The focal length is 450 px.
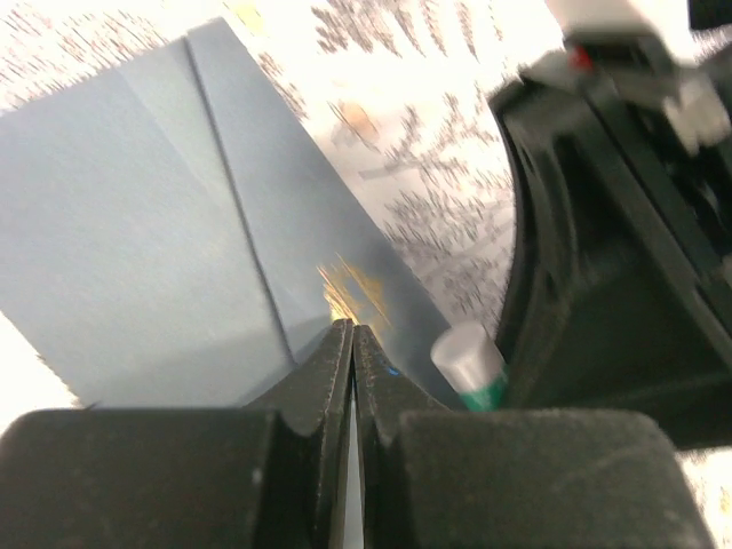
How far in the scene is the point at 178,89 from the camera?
0.151 metres

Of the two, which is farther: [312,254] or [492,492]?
[312,254]

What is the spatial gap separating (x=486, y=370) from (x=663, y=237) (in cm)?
6.5

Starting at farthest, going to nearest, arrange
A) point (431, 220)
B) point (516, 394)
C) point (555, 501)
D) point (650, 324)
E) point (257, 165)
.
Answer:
point (431, 220) → point (257, 165) → point (516, 394) → point (650, 324) → point (555, 501)

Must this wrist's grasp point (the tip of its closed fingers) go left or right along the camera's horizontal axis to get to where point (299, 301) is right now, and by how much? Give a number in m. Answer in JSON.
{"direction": "left", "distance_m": 0.019}

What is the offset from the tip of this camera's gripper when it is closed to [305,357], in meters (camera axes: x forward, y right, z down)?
(0.003, -0.016, 0.009)

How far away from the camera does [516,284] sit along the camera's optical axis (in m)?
0.144

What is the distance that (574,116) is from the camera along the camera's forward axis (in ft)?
0.272

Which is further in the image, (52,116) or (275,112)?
(275,112)

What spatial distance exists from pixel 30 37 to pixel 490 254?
0.588 ft

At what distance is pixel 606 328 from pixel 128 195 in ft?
0.464

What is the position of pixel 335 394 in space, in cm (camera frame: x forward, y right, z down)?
(8.6, -0.4, 2.2)

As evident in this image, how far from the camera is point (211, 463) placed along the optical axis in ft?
0.101

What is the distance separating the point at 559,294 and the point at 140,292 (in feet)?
0.385

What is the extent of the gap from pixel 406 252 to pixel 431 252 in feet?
0.039

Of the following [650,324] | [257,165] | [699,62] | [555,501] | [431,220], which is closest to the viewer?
[555,501]

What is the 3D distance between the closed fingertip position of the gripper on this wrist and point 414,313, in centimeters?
3.4

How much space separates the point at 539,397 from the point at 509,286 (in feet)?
0.123

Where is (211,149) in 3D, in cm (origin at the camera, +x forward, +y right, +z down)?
(15.2, -4.9, -4.4)

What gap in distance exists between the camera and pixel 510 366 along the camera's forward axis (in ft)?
0.453

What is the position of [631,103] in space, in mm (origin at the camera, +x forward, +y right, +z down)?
(81, 50, -32)

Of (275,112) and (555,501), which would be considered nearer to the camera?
(555,501)

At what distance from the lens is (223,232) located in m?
0.148

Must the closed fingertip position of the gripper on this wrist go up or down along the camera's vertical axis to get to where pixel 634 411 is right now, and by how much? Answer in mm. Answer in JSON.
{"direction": "down", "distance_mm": 19}

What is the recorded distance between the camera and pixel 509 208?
0.669 feet

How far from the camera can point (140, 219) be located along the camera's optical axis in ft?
0.455

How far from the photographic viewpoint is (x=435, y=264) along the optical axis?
0.594 feet
